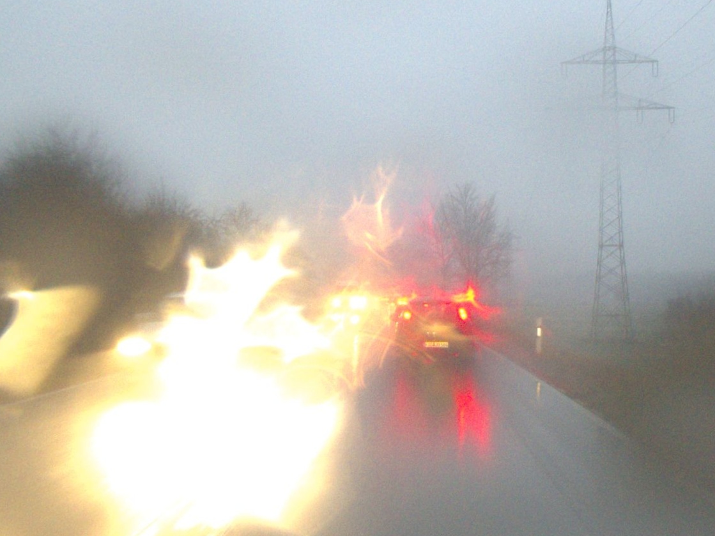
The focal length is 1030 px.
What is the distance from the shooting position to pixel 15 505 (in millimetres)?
7605

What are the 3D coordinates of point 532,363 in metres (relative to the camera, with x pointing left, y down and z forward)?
(-4.22, 2.20, 24.61)

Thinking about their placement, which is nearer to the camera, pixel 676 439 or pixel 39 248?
pixel 676 439

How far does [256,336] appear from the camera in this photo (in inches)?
682

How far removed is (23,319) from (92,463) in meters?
18.7

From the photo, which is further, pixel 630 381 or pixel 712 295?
pixel 712 295

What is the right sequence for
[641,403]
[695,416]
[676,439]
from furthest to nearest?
[641,403], [695,416], [676,439]

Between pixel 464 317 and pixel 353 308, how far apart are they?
187 feet

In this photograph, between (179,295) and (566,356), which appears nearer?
(179,295)

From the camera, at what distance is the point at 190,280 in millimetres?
16935

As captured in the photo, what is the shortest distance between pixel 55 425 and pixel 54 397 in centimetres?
362

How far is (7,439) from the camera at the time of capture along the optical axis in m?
11.0

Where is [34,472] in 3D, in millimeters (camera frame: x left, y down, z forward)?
(2778, 1685, 9136)

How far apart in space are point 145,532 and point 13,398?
30.0ft

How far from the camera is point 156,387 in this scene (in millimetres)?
16659

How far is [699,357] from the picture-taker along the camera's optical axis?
20.0 metres

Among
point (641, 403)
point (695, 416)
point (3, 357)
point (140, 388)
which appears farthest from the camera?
point (3, 357)

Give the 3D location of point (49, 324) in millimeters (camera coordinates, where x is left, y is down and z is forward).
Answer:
(8361, 1476, 28941)

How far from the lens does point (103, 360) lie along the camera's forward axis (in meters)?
23.1

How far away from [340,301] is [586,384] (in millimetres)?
60705

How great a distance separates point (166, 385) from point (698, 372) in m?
10.4

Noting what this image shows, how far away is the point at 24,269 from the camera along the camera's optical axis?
27936 millimetres

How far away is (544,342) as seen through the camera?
965 inches
